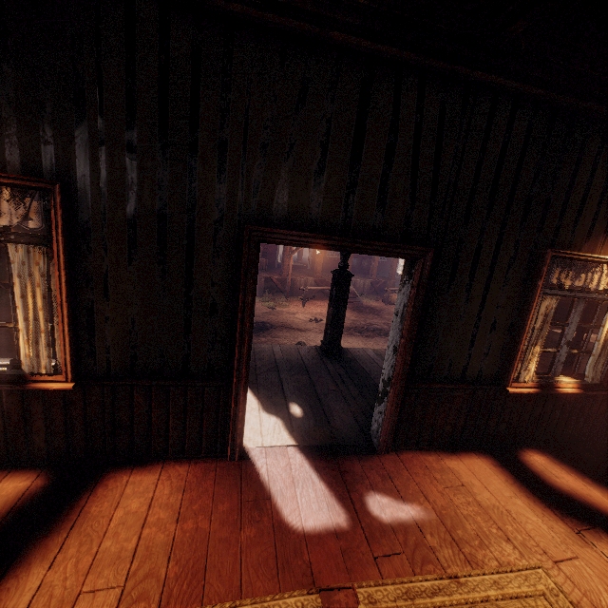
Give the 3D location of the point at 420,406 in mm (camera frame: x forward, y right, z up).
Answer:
(3426, 1311, -1151)

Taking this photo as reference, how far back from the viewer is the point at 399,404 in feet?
10.8

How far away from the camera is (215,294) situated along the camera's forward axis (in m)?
2.71

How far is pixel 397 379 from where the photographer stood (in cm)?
321

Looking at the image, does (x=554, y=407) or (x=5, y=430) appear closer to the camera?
(x=5, y=430)

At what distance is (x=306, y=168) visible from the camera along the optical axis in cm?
258

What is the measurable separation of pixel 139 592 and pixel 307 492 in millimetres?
1396

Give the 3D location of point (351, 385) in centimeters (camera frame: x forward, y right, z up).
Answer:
(493, 78, -132)

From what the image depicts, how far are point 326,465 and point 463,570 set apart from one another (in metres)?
1.35

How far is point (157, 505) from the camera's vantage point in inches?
98.6

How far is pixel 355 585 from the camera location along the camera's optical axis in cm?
209

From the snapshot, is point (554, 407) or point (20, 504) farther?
point (554, 407)

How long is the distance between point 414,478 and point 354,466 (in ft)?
2.03

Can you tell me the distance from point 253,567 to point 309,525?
0.54 m

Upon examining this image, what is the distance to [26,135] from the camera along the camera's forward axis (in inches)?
85.2

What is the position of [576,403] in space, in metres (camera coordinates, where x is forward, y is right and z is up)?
(3.91, 3.50, -1.28)

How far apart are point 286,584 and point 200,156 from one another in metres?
3.17

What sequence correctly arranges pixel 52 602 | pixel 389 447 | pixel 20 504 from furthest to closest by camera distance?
pixel 389 447, pixel 20 504, pixel 52 602

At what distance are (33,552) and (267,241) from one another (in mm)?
2749

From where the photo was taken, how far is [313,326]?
36.2 feet

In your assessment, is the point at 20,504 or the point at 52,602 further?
the point at 20,504

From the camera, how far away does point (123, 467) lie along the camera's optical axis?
2828 millimetres

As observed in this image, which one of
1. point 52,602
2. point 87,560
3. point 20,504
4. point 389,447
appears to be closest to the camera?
point 52,602
